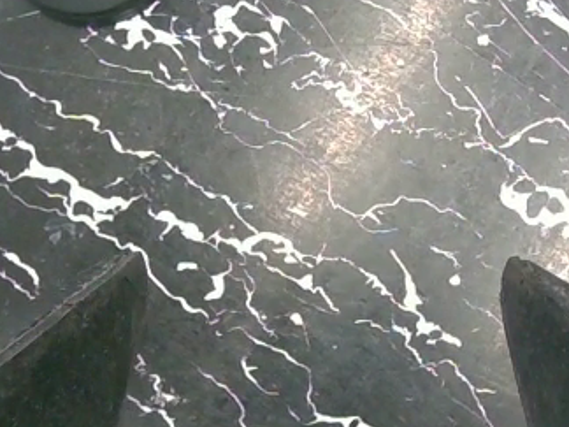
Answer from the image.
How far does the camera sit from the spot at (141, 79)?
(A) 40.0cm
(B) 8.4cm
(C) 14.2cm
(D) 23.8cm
A
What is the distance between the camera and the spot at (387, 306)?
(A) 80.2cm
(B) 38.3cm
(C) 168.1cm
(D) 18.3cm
B
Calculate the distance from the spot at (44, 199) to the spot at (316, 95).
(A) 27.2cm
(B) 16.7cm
B
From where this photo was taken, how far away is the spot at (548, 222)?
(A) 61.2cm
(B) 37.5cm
B
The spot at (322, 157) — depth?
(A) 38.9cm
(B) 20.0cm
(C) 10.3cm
A
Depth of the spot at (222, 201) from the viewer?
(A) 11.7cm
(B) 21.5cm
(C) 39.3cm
C
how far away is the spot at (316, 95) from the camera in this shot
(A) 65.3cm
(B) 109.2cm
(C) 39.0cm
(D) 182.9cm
C
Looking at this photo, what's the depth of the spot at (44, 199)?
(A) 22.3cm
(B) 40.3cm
B
